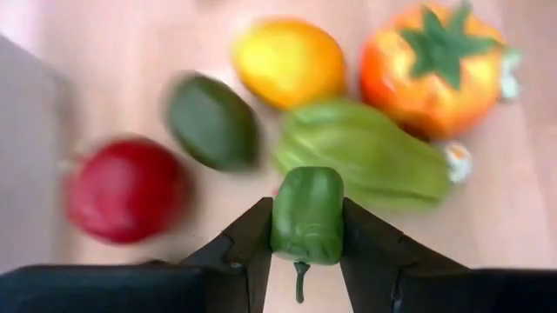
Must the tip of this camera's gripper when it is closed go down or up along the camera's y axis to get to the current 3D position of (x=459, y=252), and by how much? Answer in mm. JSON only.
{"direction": "down", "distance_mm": 44}

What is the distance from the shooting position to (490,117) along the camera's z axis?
7.87 inches

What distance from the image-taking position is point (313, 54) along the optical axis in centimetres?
16.4

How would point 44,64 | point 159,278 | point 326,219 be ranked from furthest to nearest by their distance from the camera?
point 44,64
point 326,219
point 159,278

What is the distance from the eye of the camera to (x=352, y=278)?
85mm

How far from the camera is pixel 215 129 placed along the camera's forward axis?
0.170 m

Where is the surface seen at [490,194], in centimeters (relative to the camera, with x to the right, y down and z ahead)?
(14.4, 2.4, 19.2)

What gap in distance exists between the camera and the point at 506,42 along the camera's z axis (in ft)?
0.680

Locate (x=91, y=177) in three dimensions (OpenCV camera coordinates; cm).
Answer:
(-10.7, 1.1, 15.8)

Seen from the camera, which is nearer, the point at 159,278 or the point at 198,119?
the point at 159,278

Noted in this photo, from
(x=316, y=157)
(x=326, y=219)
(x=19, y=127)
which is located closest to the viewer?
(x=326, y=219)

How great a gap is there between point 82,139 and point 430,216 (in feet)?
0.890

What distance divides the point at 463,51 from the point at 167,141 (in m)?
0.201

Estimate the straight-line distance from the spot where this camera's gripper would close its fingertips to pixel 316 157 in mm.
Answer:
35

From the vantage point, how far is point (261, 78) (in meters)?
0.171

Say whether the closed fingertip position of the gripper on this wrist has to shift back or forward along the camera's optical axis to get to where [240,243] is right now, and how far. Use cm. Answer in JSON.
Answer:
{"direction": "back", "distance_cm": 4.2}

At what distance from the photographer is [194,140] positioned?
0.561ft

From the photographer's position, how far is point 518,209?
0.621 ft

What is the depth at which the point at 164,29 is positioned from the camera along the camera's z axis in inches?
9.23

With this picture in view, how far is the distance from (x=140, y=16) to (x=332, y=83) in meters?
0.183

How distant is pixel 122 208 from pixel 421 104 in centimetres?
17.4

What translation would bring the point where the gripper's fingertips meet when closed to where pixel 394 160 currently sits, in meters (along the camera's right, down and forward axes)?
(0.047, -0.018, 0.031)

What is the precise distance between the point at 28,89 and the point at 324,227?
23.8 cm

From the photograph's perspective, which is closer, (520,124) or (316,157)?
(316,157)

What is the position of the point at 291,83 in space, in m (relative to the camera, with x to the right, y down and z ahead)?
(0.006, -0.045, 0.165)

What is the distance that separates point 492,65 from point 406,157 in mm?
66
